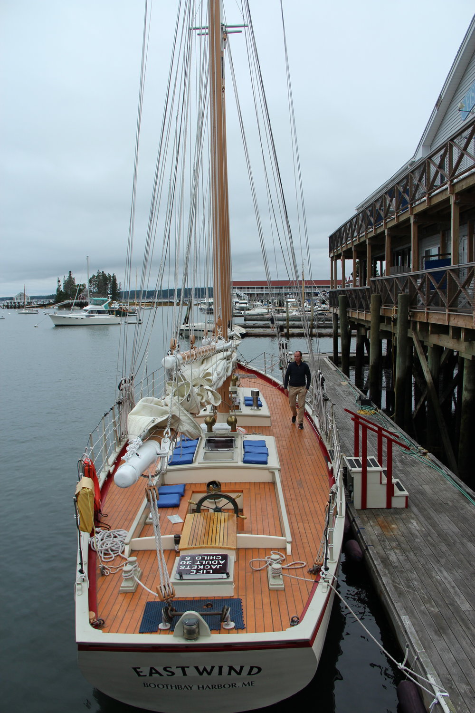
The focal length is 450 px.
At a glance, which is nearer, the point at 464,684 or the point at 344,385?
the point at 464,684

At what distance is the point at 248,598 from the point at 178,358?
3.33m

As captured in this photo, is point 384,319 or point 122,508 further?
point 384,319

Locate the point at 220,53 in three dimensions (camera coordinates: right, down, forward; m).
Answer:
(-0.37, -6.69, 9.96)

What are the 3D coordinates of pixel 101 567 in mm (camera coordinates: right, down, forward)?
(-1632, 2541, 5414)

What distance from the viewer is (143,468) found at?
473cm

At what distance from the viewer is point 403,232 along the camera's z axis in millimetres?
19219

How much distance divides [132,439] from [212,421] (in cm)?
341

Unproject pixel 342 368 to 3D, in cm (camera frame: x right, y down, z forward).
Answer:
(535, 59, 2297)

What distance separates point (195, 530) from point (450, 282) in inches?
325

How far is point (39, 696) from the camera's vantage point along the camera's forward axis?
559cm

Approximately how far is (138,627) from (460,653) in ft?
11.5

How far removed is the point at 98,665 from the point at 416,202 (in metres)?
14.7

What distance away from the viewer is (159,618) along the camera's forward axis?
174 inches

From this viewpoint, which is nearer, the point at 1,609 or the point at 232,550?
the point at 232,550

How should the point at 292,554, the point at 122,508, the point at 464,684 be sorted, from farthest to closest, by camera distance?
the point at 122,508, the point at 292,554, the point at 464,684

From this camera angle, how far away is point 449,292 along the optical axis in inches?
408

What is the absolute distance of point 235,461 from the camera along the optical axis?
7.63 meters

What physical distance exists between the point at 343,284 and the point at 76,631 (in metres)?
26.6

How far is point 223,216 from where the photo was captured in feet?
35.8

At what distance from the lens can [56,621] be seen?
7008mm

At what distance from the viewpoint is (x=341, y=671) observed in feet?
19.2

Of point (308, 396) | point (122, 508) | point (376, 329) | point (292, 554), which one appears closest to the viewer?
point (292, 554)
